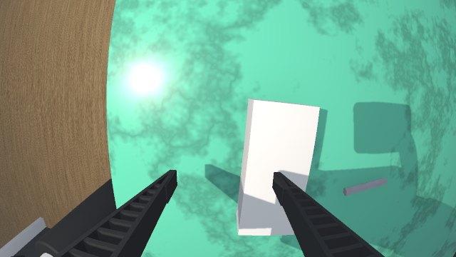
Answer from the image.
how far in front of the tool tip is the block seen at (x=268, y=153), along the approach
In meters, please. Roughly 0.007 m.
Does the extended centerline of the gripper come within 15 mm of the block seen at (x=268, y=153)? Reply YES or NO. NO.
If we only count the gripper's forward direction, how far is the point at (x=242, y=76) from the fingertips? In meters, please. Roughly 0.040 m.
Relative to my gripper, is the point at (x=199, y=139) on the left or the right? Left.
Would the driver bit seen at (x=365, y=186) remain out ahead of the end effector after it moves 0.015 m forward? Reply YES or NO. YES.
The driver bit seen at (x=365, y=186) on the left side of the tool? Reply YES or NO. NO.
